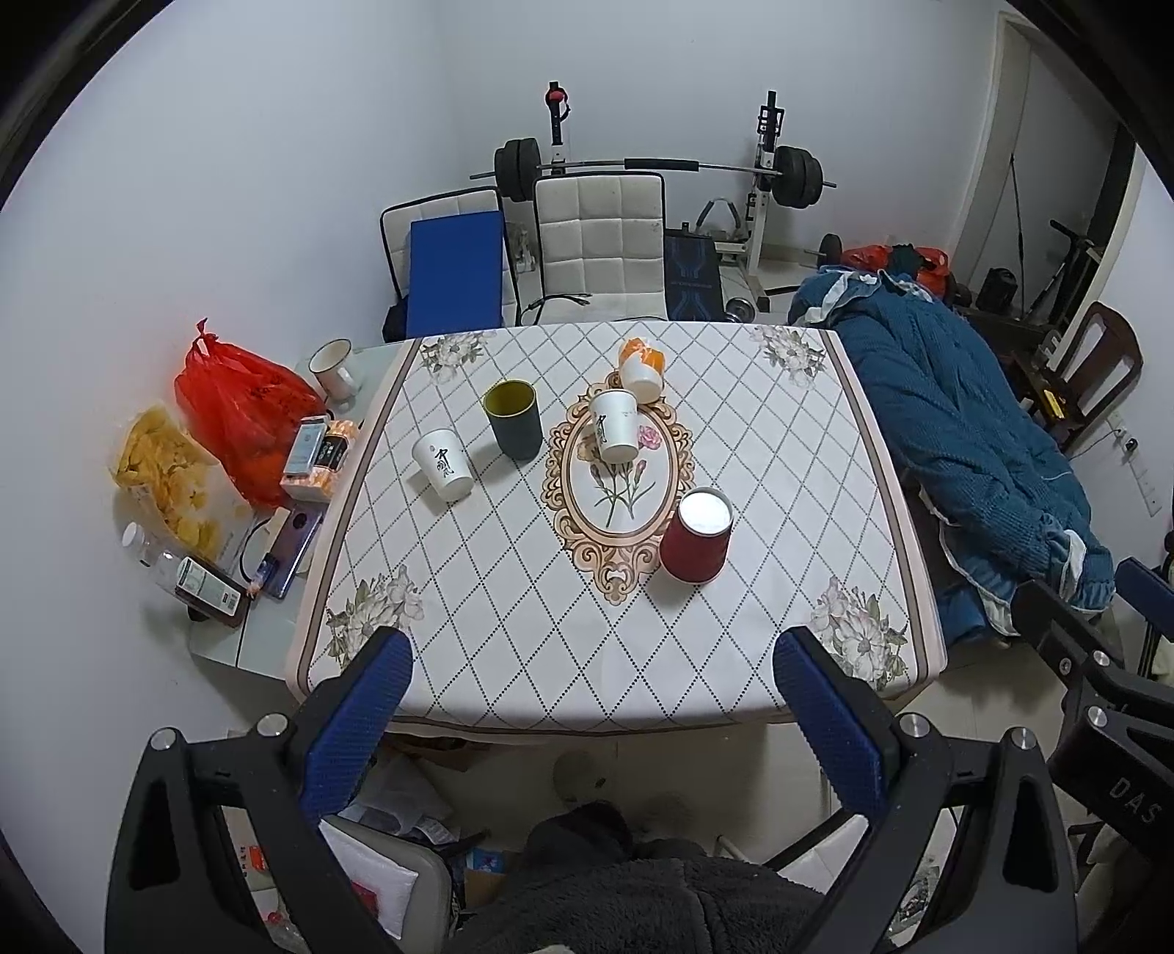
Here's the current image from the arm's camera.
Which side of the dark green cup near [513, 417], right or left in the camera view, faces away from the red ribbed paper cup near [695, 538]?
[a] right
[b] left
Answer: [b] left
In pixel coordinates with the origin at the top-left and y increasing downward, which has the smaller y value: the red ribbed paper cup near [695, 538] or the orange-and-white cup near [640, 368]?
[a] the orange-and-white cup
[b] the red ribbed paper cup
Answer: [a] the orange-and-white cup
Which side of the frame, right or left, would you cut away to lose the dark green cup near [513, 417] while keeping the red ribbed paper cup near [695, 538]?
[a] right
[b] left
Answer: [b] left
